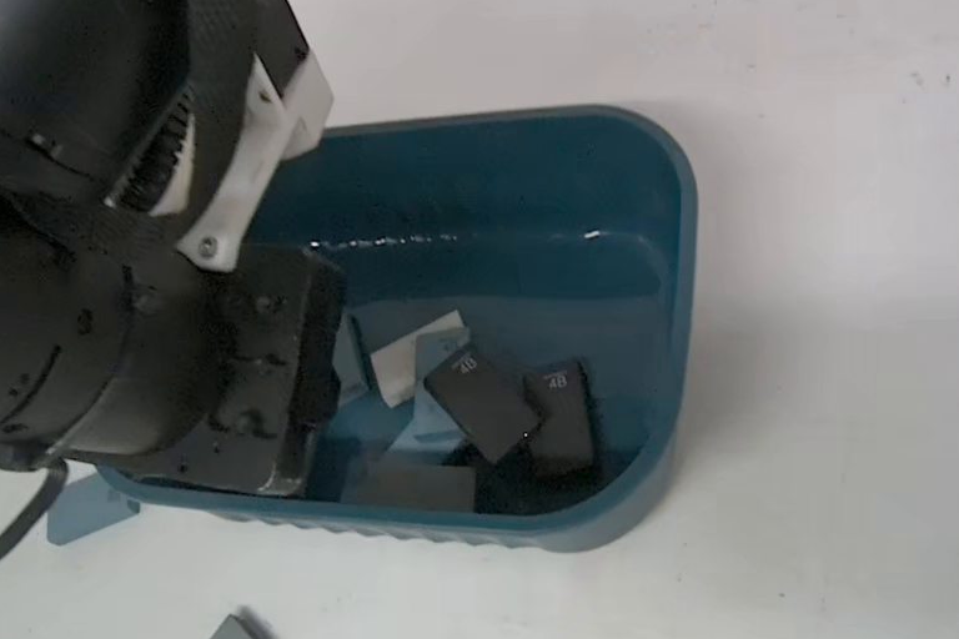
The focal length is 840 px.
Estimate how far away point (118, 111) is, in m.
0.16
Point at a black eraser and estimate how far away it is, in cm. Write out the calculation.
Location: (556, 386)
Edges: (553, 366), (564, 476)
Apparent span = √((564 − 553)² + (476 − 366)²) = 111 px
Actual span ≈ 4.3 cm
Depth = focal length × actual span ÷ apparent span = 840 × 4.3 ÷ 111 = 32.5 cm
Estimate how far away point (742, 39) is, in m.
0.41
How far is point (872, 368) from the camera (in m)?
0.32
